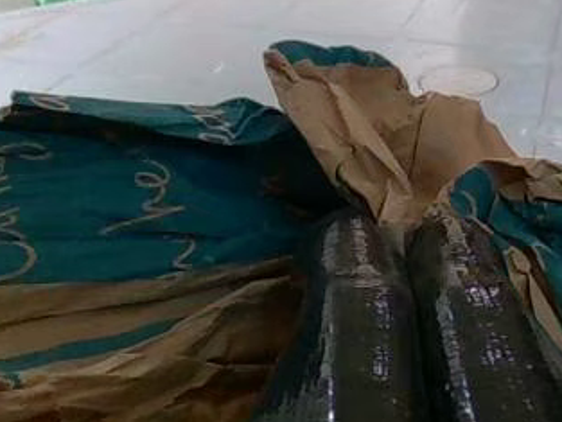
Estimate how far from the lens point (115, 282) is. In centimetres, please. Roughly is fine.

11 cm.

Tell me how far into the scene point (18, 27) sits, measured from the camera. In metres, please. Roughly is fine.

0.71 m.

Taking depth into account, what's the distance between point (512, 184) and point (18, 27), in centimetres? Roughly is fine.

68 cm.

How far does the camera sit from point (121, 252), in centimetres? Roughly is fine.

12 cm.

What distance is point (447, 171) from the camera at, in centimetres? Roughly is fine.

14 cm.

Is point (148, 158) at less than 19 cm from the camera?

Yep.

